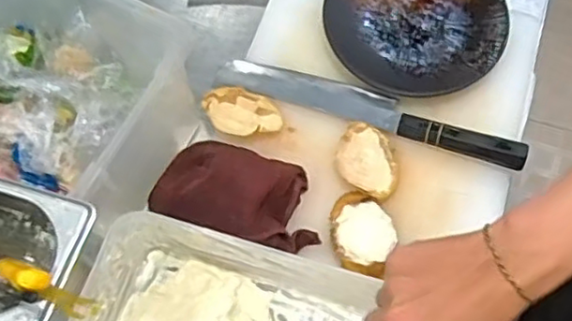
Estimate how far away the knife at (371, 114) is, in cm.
65.8
